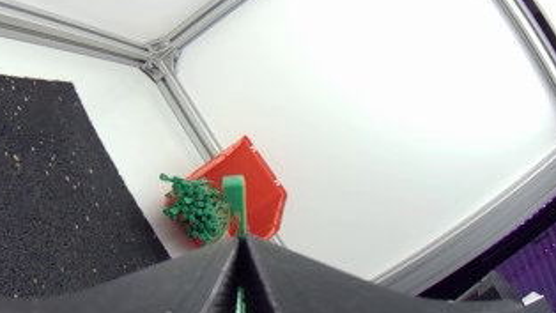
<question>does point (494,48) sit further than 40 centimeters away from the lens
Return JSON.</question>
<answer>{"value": true}</answer>
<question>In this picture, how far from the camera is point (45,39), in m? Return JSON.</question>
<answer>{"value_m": 0.518}</answer>
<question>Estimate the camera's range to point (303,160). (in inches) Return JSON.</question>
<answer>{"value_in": 34.2}</answer>
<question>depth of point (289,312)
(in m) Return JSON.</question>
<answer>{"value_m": 0.051}</answer>
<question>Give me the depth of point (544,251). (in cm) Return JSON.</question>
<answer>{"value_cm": 236.6}</answer>
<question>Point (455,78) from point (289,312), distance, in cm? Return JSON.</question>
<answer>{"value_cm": 85.9}</answer>
